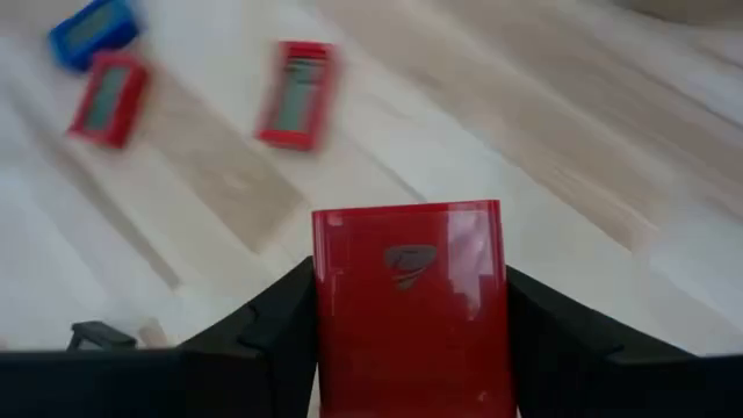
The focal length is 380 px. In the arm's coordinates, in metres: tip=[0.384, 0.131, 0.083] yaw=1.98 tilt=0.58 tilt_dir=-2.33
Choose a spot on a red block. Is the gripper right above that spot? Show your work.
Red block: at (413, 308)
Where the gripper would land: (407, 274)
Gap right in the picture ≈ 0.005 m
Gap up in the picture ≈ -0.008 m
Picture right, in the arm's axes = (cos(yaw), sin(yaw)) = (cos(1.98), sin(1.98)) = (-0.398, 0.917)
Picture up, in the arm's axes = (-sin(yaw), cos(yaw)) = (-0.917, -0.398)
Move = gap right × picture right + gap up × picture up = 0.005 × (-0.398, 0.917) + (-0.008) × (-0.917, -0.398) = (0.005, 0.008) m
New position = tip + move = (0.384, 0.131) + (0.005, 0.008) = (0.389, 0.139) m
Length of the move = √(0.005² + 0.008²) = 0.009 m
Lined up (within 0.02 m)? 0.009 < 0.02, so yes
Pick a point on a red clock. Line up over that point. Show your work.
Red clock: at (295, 95)
Where the gripper would land: (407, 274)
Gap right in the picture ≈ -0.078 m
Gap up in the picture ≈ 0.106 m
Picture right, in the arm's axes = (cos(yaw), sin(yaw)) = (cos(1.98), sin(1.98)) = (-0.398, 0.917)
Picture up, in the arm's axes = (-sin(yaw), cos(yaw)) = (-0.917, -0.398)
Move = gap right × picture right + gap up × picture up = -0.078 × (-0.398, 0.917) + 0.106 × (-0.917, -0.398) = (-0.066, -0.114) m
New position = tip + move = (0.384, 0.131) + (-0.066, -0.114) = (0.318, 0.017) m
Length of the move = √((-0.066)² + (-0.114)²) = 0.132 m
Already lined up (within 0.02 m)? 0.132 ≥ 0.02, so no
